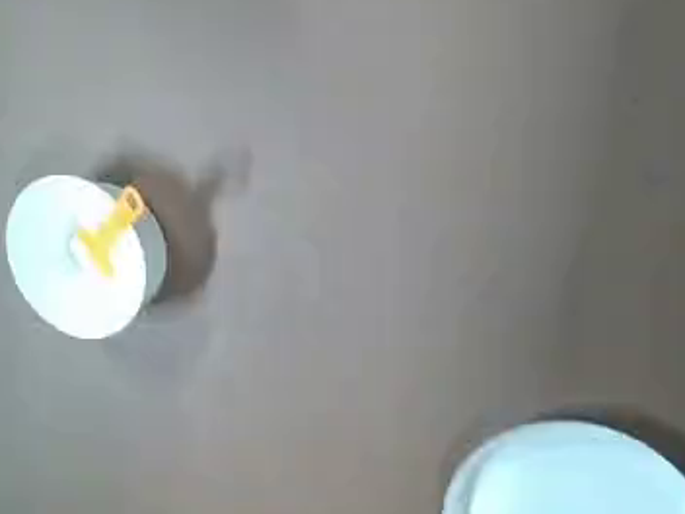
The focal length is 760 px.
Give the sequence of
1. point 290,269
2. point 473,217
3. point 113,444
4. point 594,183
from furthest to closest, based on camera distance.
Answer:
point 113,444 → point 290,269 → point 473,217 → point 594,183

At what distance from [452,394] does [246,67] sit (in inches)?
10.44

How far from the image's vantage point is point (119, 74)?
57.1 cm

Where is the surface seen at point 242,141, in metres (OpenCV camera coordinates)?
(-0.068, -0.080, 0.544)

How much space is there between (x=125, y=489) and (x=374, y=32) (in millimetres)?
433

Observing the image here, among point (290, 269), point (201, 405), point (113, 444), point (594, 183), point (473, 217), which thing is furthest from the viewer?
point (113, 444)

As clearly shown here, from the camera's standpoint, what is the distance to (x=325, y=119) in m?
0.516

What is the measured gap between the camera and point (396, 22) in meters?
0.485

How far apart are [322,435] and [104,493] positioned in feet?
0.744

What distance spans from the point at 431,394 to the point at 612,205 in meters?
0.181

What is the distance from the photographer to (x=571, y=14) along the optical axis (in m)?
0.443

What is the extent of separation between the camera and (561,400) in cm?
49.1

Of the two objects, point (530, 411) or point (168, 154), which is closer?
point (530, 411)

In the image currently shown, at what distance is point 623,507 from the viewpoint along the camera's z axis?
48.4 cm

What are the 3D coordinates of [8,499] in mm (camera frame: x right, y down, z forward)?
(-306, 225, 712)

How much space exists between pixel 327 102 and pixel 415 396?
212 mm

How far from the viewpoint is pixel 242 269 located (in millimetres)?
566

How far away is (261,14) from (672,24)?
0.260 metres

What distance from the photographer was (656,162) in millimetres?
439

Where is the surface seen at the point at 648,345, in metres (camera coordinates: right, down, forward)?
(0.196, 0.056, 0.461)

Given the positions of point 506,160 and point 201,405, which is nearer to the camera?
point 506,160

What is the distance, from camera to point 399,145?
50.0cm

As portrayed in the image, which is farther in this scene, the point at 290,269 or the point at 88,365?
the point at 88,365
